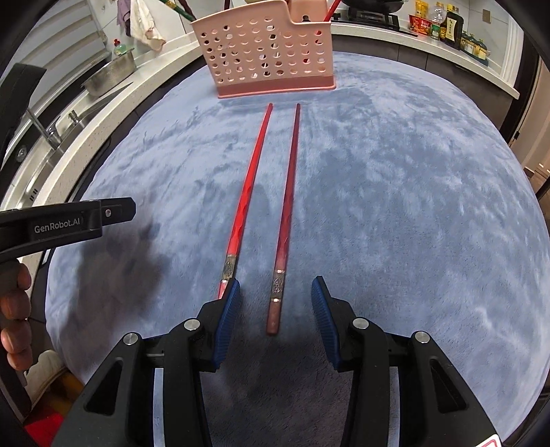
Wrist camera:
Query: The pink perforated holder seen at 264,51 from the bright red chopstick seen at 246,203, distance?
Result: 8.6 inches.
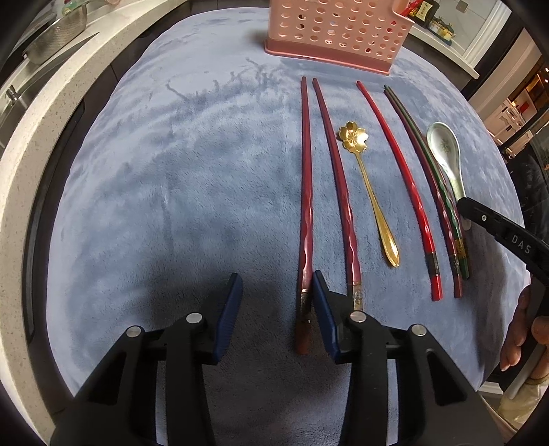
Query: The gold spoon seen at 367,185 from the point at 373,148, distance?
Result: 1.6 inches.
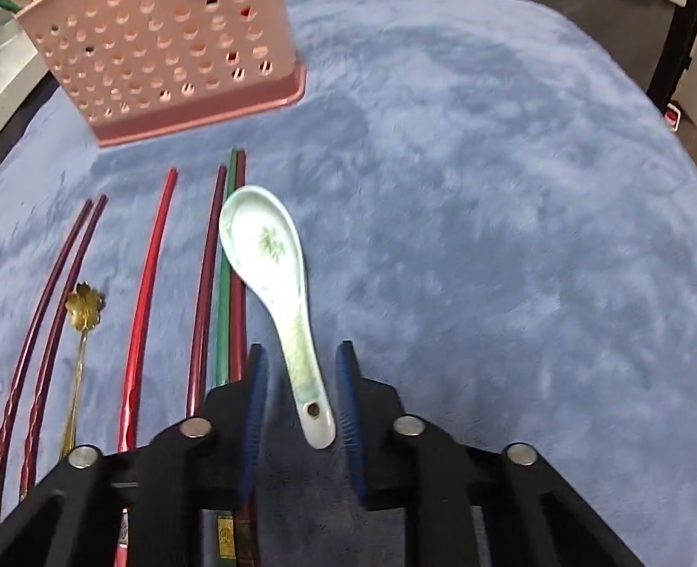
Query: The point at 518,173 from the point at 291,46, distance?
Result: 6.6 inches.
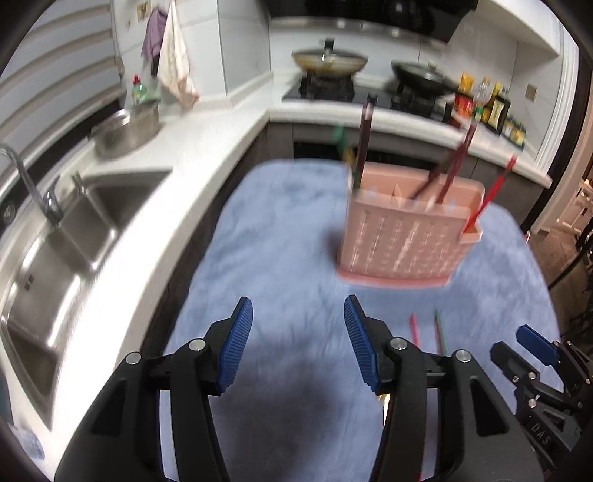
Query: The counter seen at 193,156 from the metal pot seen at 126,130, distance?
Result: 10.7 inches.
